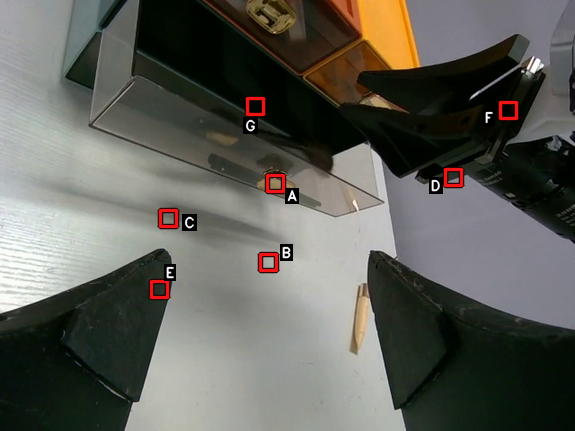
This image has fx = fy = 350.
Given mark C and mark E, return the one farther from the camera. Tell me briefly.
Mark C, it's more distant.
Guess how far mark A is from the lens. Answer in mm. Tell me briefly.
I'd estimate 334 millimeters.
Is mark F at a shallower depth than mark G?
Yep.
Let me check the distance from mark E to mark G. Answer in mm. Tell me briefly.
It comes to 317 millimeters.
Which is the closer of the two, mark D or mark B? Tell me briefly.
Mark D is the nearer one.
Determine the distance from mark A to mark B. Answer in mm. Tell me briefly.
It's about 175 millimeters.
